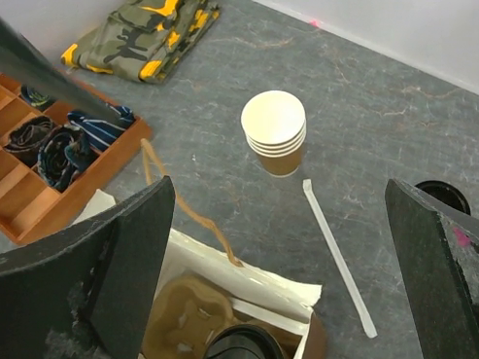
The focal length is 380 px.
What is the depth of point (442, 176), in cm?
59.7
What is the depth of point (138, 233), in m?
0.113
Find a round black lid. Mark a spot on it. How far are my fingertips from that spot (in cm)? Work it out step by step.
Where the fingertips would meet: pixel (278, 188), depth ~ 14.9 cm
Round black lid: pixel (243, 350), depth ~ 36.1 cm
Ahead = object depth - fingertip depth = 36.1 - 14.9 = 21.2 cm
Right of the fingertips ~ -3.7 cm
Down from the fingertips ~ 18.6 cm
Straight-line distance = sqrt(ahead**2 + right**2 + down**2) = sqrt(21.2**2 + (-3.7)**2 + 18.6**2) = 28.4 cm
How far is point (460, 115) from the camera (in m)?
0.657
